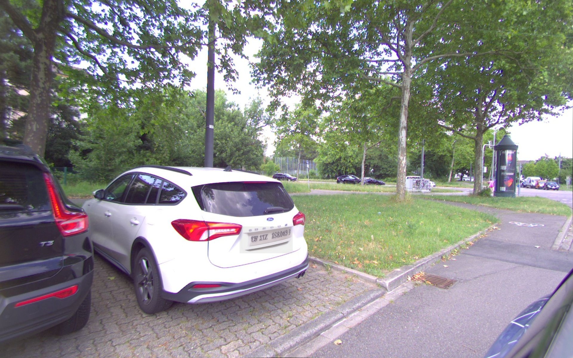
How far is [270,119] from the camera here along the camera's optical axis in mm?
26879

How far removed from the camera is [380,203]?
40.4 ft

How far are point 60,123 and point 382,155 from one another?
6000cm

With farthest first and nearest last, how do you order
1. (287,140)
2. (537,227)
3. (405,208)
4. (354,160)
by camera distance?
(354,160) → (287,140) → (405,208) → (537,227)

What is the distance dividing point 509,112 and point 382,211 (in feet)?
64.5

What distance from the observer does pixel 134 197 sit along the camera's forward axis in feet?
12.3

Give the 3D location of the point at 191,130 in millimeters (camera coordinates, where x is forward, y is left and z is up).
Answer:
(27469, 8463, 4057)

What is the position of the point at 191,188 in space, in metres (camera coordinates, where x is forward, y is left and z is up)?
(2.94, 0.91, -0.13)

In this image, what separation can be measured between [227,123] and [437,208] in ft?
62.7

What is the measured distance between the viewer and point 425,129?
20.8 metres

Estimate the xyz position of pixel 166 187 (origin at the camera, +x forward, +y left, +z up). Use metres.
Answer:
(3.28, 1.29, -0.13)

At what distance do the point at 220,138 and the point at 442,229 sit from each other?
71.4 ft

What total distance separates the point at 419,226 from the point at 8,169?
7530mm

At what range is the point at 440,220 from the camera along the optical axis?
852 cm

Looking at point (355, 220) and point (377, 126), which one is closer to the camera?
point (355, 220)

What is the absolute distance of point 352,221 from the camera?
7.65 m

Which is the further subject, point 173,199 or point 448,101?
point 448,101

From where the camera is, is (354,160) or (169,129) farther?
(354,160)

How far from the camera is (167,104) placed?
11751 mm

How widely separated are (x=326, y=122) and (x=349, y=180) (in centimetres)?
771

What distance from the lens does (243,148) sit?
26.6m

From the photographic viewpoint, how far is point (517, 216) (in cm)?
1079

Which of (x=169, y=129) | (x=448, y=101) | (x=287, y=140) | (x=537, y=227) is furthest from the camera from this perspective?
(x=287, y=140)
